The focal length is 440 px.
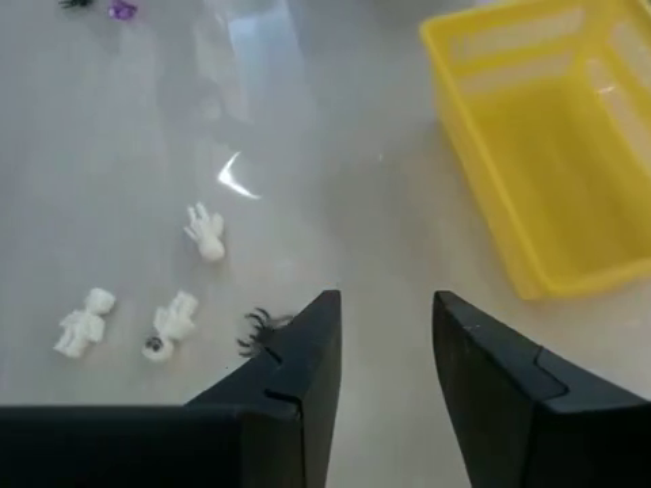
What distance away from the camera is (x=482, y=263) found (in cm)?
22.0

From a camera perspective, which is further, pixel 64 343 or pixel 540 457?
pixel 64 343

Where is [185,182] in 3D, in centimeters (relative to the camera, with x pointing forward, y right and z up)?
(26.6, -8.2, 3.6)

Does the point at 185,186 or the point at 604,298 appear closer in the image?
the point at 604,298

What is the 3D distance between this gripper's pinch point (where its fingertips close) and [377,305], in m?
0.111

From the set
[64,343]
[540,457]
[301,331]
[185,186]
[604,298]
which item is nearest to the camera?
[540,457]

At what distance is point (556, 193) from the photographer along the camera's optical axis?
22.7 centimetres

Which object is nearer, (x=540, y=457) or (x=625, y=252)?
(x=540, y=457)

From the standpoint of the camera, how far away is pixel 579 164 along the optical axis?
232 mm

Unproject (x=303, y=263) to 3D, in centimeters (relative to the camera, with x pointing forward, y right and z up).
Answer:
(23.3, -1.1, -1.0)

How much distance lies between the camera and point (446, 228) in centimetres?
23.1

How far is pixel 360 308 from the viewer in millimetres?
219

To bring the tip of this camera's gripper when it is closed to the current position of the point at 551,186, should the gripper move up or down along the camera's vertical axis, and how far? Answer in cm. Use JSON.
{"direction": "up", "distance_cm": 4.9}

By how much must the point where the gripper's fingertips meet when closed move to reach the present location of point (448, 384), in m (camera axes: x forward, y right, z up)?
(-0.016, 0.009, -0.012)

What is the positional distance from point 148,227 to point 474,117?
0.198 m

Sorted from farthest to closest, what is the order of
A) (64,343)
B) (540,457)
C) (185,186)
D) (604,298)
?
1. (185,186)
2. (64,343)
3. (604,298)
4. (540,457)

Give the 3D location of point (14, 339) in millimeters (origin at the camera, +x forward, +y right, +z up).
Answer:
(237, -161, -50)

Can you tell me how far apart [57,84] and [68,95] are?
0.016 metres

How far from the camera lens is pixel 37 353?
232 mm

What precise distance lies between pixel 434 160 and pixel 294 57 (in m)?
0.124

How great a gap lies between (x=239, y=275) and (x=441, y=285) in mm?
105

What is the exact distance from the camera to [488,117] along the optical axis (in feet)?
0.829

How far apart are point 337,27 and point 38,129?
21.1 centimetres

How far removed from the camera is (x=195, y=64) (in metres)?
0.308

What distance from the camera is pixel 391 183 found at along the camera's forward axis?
0.247 m

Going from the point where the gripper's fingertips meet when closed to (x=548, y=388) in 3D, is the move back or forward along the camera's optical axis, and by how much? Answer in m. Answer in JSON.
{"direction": "back", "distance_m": 0.047}

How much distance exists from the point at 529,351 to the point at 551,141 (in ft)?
0.678
